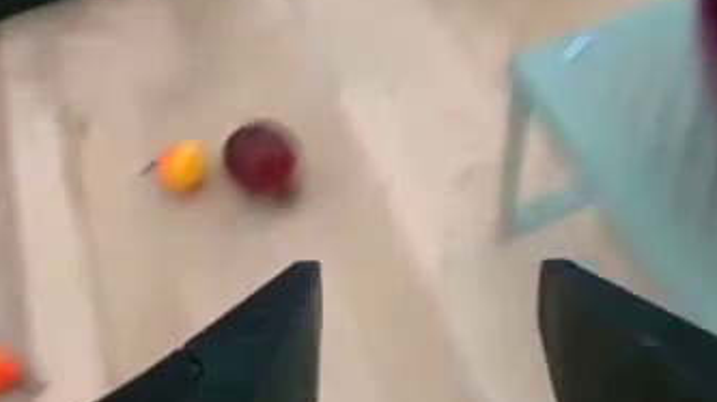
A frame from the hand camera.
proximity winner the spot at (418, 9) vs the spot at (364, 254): The spot at (364, 254).
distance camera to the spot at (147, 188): 0.49 m.
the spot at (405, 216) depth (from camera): 0.44 m.
